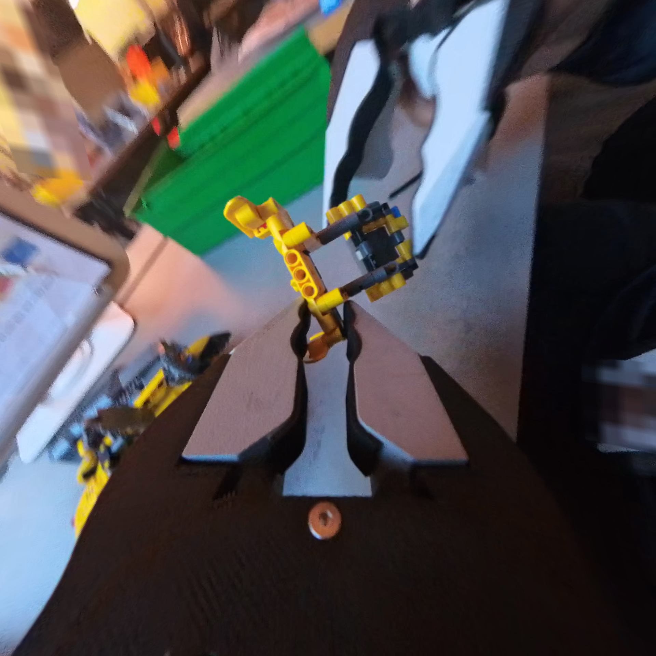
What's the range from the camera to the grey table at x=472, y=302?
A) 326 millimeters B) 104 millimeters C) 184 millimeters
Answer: C
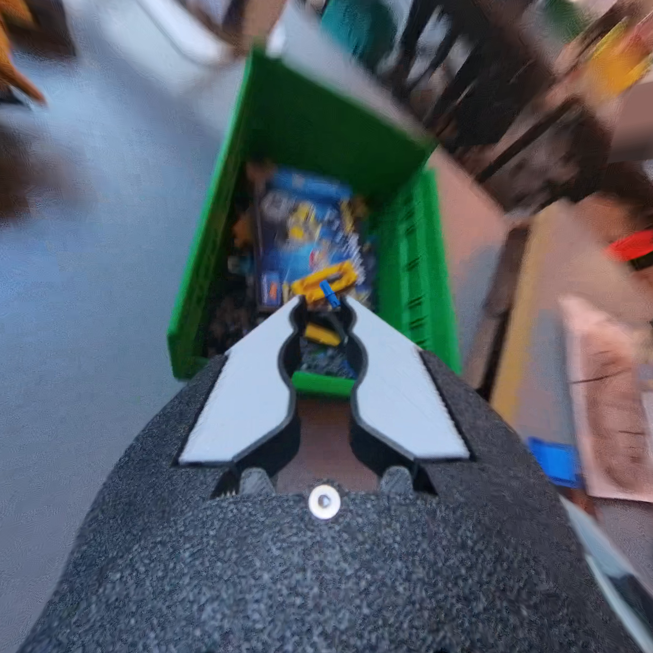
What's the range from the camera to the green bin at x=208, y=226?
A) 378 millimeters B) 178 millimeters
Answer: B
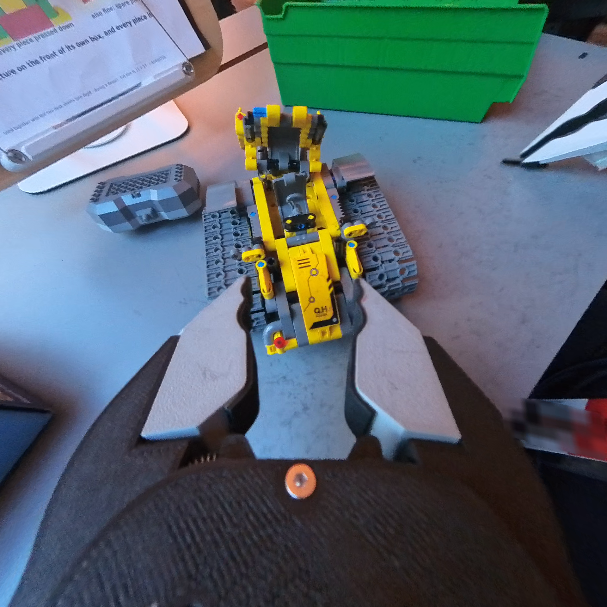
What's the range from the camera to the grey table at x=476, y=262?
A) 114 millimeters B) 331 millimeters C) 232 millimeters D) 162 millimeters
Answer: C
